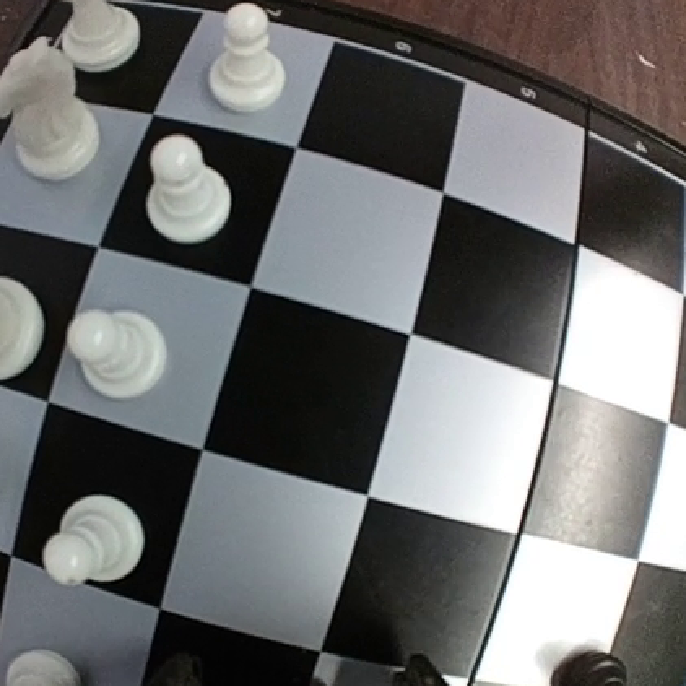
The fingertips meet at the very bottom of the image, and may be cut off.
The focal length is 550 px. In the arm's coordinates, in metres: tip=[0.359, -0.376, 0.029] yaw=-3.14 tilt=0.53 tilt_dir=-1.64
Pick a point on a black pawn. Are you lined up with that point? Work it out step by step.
Black pawn: pixel (589, 683)
Where the gripper would land: (299, 675)
Error right in the picture ≈ 0.060 m
Error up in the picture ≈ -0.006 m
Picture right, in the arm's axes = (cos(yaw), sin(yaw)) = (cos(-3.14), sin(-3.14)) = (-1.000, -0.002)
Picture up, in the arm's axes = (-sin(yaw), cos(yaw)) = (0.002, -1.000)
Move = error right · picture right + error up · picture up = 0.060 · (-1.000, -0.002) + (-0.006) · (0.002, -1.000) = (-0.060, 0.006) m
New position = tip + move = (0.359, -0.376) + (-0.060, 0.006) = (0.299, -0.370) m
Distance to move = √((-0.060)² + 0.006²) = 0.060 m
Lined up (within 0.02 m)? 0.060 ≥ 0.02, so no
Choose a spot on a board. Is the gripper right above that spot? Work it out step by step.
Board: pixel (454, 423)
Where the gripper would land: (299, 675)
Error right in the picture ≈ 0.029 m
Error up in the picture ≈ 0.049 m
Picture right, in the arm's axes = (cos(yaw), sin(yaw)) = (cos(-3.14), sin(-3.14)) = (-1.000, -0.002)
Picture up, in the arm's axes = (-sin(yaw), cos(yaw)) = (0.002, -1.000)
Move = error right · picture right + error up · picture up = 0.029 · (-1.000, -0.002) + 0.049 · (0.002, -1.000) = (-0.029, -0.049) m
New position = tip + move = (0.359, -0.376) + (-0.029, -0.049) = (0.330, -0.425) m
Distance to move = √((-0.029)² + (-0.049)²) = 0.057 m
Lined up (within 0.02 m)? 0.057 ≥ 0.02, so no
